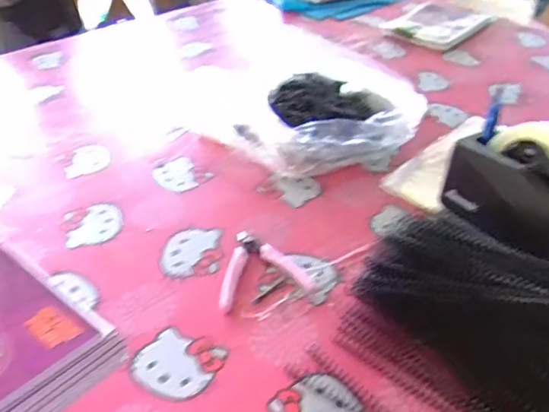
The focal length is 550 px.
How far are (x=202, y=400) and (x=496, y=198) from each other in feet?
1.262

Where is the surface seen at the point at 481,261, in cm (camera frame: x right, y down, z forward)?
(19.2, 5.2, 51.2)

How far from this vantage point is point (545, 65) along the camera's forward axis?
1.074 m

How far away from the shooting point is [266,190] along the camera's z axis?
0.731 meters

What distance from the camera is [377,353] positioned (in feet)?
1.738

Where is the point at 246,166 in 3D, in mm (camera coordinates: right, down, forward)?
(-39, -56, 770)

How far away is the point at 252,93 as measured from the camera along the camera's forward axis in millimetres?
889

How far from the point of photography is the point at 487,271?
503mm

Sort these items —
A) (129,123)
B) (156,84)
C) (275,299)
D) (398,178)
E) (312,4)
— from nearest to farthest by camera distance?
1. (275,299)
2. (398,178)
3. (129,123)
4. (156,84)
5. (312,4)

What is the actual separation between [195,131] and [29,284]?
18.23 inches

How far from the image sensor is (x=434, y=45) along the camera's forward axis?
43.68 inches

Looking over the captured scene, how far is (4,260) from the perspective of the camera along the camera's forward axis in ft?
1.392

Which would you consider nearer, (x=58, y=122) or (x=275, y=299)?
(x=275, y=299)

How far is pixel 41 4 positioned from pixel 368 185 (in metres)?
1.345

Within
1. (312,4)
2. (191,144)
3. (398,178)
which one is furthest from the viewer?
(312,4)

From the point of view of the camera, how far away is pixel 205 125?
0.835m

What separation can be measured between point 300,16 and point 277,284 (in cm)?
87.6

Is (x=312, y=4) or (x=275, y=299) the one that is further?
(x=312, y=4)

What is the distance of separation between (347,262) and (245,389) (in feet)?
0.623

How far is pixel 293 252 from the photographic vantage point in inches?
25.16

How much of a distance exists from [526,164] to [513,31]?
654mm

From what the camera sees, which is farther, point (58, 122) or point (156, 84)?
point (156, 84)

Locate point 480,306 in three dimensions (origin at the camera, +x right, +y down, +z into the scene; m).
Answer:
(0.185, 0.090, 0.494)
